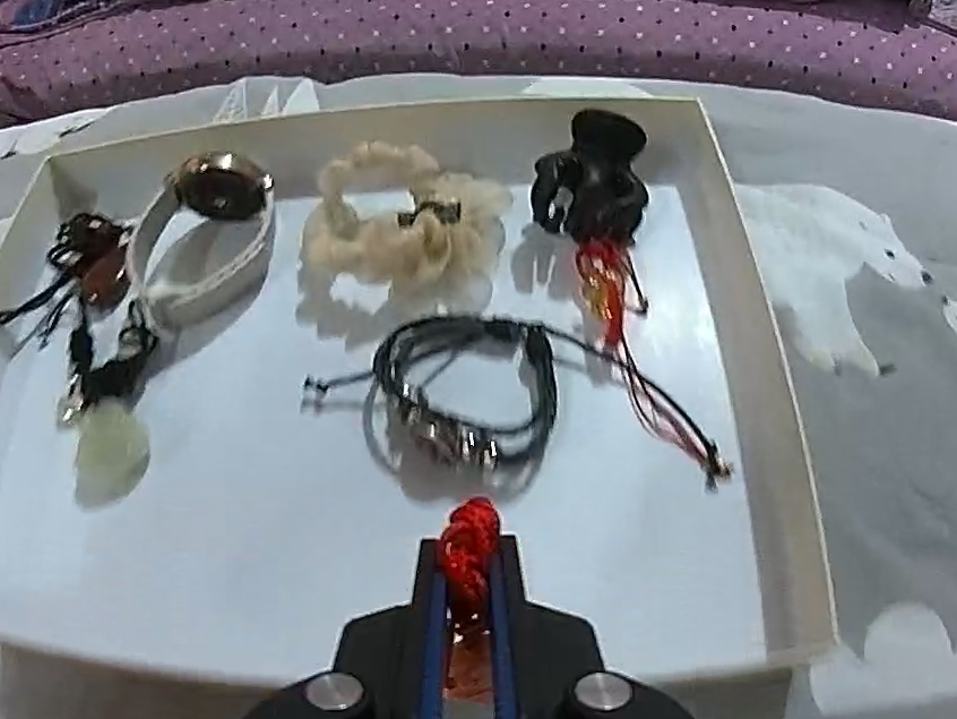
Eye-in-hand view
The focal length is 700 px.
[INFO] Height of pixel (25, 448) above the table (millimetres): 0
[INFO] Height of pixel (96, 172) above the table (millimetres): 19
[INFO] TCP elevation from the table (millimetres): 92
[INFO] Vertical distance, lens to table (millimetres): 222
